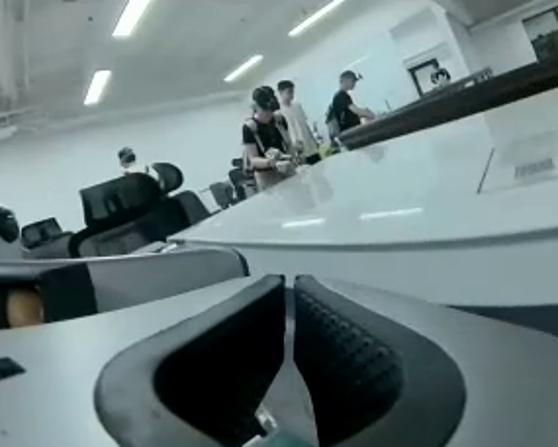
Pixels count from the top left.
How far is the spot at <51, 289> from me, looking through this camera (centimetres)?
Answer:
9 centimetres, roughly.
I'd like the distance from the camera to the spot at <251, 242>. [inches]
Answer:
About 7 inches.
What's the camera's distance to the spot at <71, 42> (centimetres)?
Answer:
Around 288 centimetres.
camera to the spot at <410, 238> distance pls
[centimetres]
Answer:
Close to 10 centimetres.
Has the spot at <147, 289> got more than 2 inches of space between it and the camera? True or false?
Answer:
true
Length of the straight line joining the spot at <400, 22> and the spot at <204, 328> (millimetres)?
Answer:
It comes to 5332 millimetres.
